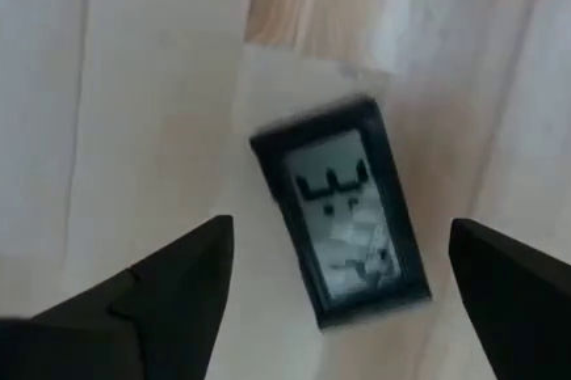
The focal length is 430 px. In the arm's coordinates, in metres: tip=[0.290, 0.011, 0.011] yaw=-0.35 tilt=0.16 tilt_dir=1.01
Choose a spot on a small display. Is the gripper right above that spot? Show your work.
Small display: pixel (341, 215)
Going straight down, the gripper lands at: (339, 218)
Offset right in the picture ≈ 0.001 m
Offset up in the picture ≈ 0.001 m
Picture right, in the arm's axes = (cos(yaw), sin(yaw)) = (cos(-0.35), sin(-0.35)) = (0.939, -0.343)
Picture up, in the arm's axes = (-sin(yaw), cos(yaw)) = (0.343, 0.939)
Move = offset right * picture right + offset up * picture up = 0.001 * (0.939, -0.343) + 0.001 * (0.343, 0.939) = (0.001, 0.001) m
Goal = tip + move = (0.290, 0.011) + (0.001, 0.001) = (0.291, 0.012) m
Length of the move = sqrt(0.001^2 + 0.001^2) = 0.001 m
Lined up (within 0.02 m)? 0.001 < 0.02, so yes
